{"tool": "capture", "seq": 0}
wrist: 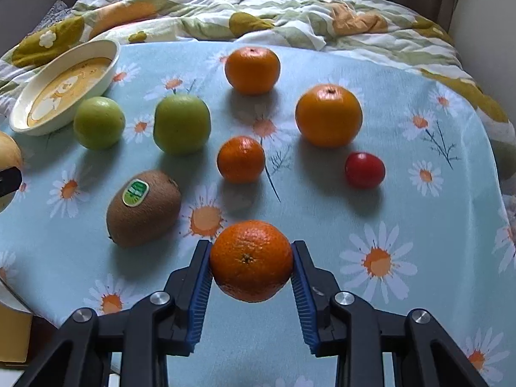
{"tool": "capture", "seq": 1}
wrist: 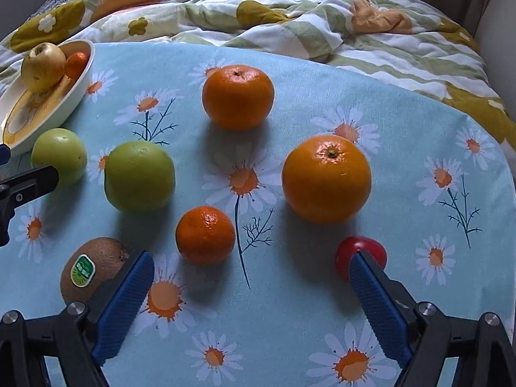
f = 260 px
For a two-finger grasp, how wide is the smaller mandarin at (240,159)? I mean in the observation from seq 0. Something like 3.7 centimetres.
